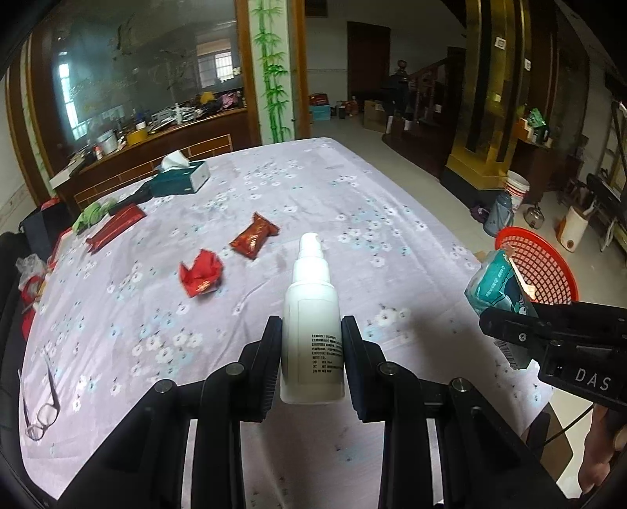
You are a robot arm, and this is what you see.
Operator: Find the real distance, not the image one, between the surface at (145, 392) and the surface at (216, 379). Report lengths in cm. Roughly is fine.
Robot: 24 centimeters
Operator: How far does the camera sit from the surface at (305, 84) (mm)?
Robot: 934 millimeters
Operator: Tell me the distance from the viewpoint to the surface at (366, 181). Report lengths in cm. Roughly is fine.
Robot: 50 centimeters
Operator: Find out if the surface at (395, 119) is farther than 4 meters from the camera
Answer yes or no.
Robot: no
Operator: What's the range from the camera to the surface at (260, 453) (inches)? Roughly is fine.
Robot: 7 inches
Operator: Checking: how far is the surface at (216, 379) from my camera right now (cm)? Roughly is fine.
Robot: 7 centimeters
